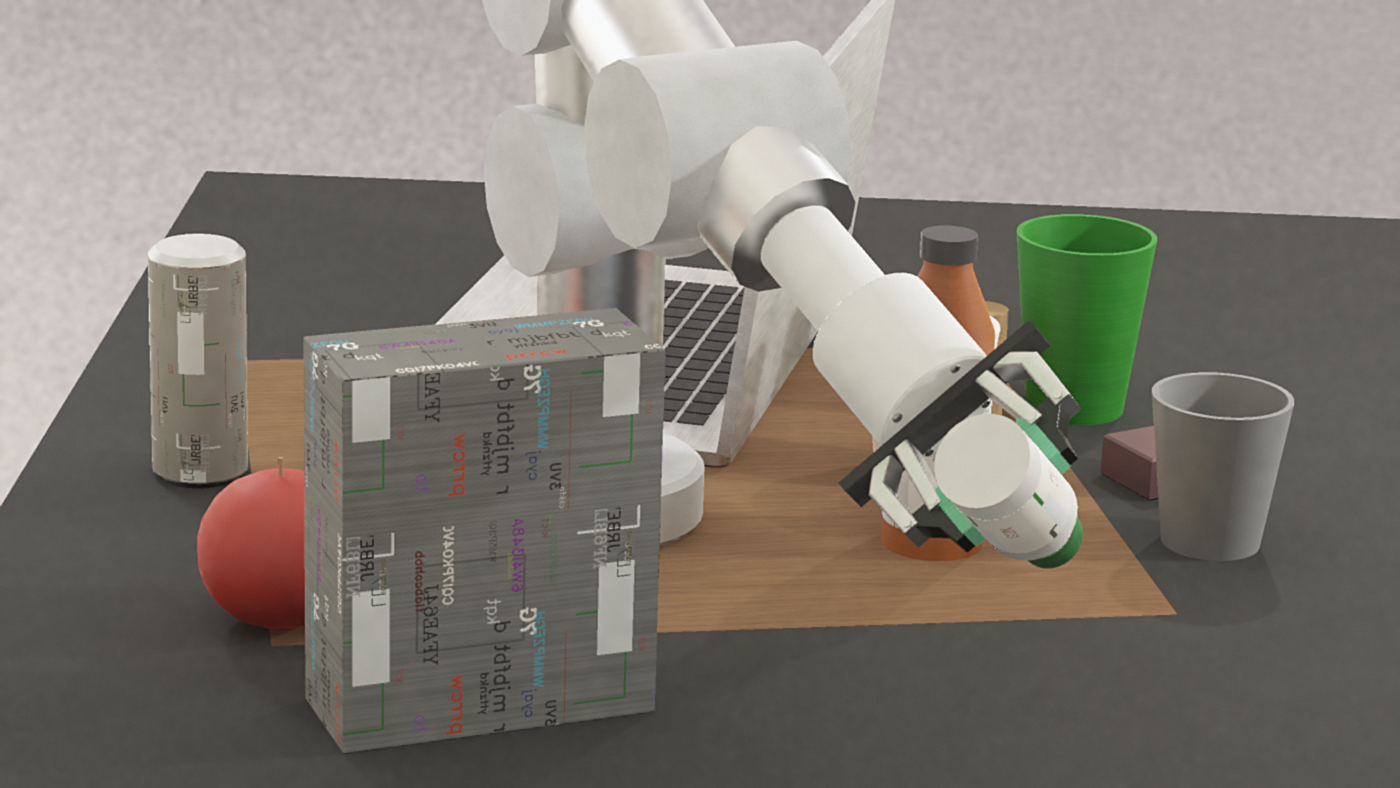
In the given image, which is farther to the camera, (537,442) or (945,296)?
(945,296)

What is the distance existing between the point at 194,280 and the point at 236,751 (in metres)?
0.360

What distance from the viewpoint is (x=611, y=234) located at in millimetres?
1832

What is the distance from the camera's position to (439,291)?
2.303 metres

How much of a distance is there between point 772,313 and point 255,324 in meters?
0.375

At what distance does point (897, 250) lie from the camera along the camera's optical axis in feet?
7.948

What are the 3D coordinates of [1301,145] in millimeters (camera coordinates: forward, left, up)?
(5241, -898, 371)

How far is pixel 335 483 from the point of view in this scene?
5.258 ft

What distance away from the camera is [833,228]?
163.2 centimetres

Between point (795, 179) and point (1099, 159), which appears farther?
point (1099, 159)

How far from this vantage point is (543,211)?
71.85 inches

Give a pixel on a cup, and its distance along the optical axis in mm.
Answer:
(1085, 305), 2063 mm

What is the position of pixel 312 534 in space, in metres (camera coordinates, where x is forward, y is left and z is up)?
(1.650, 0.182, -0.066)

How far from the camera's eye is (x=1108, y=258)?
2.051 metres

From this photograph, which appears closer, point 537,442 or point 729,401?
point 537,442

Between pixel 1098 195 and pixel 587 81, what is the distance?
3.192m

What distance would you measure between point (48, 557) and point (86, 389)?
0.266m

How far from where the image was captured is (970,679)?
174.1cm
